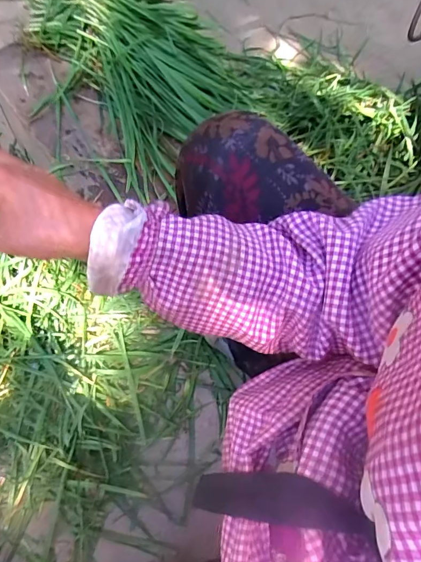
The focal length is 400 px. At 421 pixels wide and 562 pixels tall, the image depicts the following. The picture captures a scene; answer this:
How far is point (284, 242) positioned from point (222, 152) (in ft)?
0.35

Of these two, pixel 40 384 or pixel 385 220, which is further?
pixel 40 384

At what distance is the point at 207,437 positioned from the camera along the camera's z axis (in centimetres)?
64.9

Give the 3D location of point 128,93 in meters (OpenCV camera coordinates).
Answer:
(-0.127, -0.287, 0.601)

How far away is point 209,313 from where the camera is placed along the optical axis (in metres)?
0.32

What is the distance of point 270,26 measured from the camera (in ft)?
3.58

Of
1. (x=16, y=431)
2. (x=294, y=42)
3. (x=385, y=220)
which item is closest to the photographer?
(x=385, y=220)

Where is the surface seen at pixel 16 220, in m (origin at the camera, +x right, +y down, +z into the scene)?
(-0.131, -0.041, 0.259)

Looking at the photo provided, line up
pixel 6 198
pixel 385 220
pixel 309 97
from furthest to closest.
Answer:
pixel 309 97
pixel 385 220
pixel 6 198

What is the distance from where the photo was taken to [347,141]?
79.9 cm

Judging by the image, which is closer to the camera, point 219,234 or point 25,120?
point 219,234

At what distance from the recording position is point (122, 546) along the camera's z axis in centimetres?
58.0

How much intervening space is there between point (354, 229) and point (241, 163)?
11.4 cm

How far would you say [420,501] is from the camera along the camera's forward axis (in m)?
0.15

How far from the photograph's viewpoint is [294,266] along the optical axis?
30.8 cm

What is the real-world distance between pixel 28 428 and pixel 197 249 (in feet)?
1.60

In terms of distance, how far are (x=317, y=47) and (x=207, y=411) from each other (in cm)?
100.2

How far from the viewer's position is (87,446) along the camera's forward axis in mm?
605

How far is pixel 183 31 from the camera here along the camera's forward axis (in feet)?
2.14

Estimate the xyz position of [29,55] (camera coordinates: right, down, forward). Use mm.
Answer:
(-299, -372, 635)

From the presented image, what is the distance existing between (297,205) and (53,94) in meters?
0.46

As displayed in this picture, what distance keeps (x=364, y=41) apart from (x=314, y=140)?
610 millimetres

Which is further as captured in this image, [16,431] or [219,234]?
[16,431]
